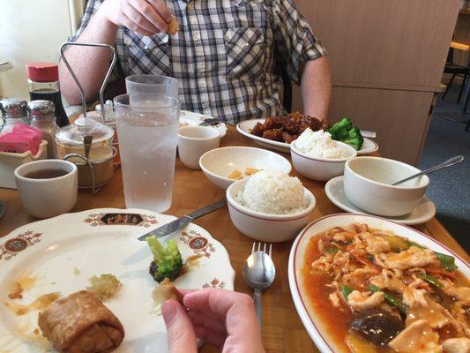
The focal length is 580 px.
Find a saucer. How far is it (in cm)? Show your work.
Location: (348, 206)
Edges: (324, 191), (433, 216)
Span in pixels = sqrt((433 - 324)^2 + (216 - 191)^2) = 112 px
Actual span: about 15.8 cm
Depth = focal length * actual span / span in pixels = 580 * 15.8 / 112 = 81.8 cm
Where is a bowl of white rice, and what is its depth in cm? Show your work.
Location: (270, 206)
Edges: (227, 203), (312, 208)
Span in pixels = sqrt((312 - 227)^2 + (208 - 203)^2) = 85 px
Actual span: about 10.7 cm
Depth = focal length * actual span / span in pixels = 580 * 10.7 / 85 = 73.0 cm
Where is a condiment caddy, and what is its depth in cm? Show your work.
Location: (89, 136)
Edges: (85, 44), (94, 192)
Span in pixels = sqrt((94 - 85)^2 + (192 - 44)^2) = 148 px
Actual span: about 20.4 cm
Depth = focal length * actual span / span in pixels = 580 * 20.4 / 148 = 79.9 cm
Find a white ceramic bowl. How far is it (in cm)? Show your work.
Location: (239, 161)
Edges: (200, 166), (286, 159)
Span in pixels = sqrt((286 - 200)^2 + (166 - 159)^2) = 86 px
Actual span: about 13.6 cm
Depth = focal length * actual span / span in pixels = 580 * 13.6 / 86 = 91.7 cm
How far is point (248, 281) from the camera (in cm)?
66.9
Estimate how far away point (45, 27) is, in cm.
135.7
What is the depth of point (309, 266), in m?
0.683
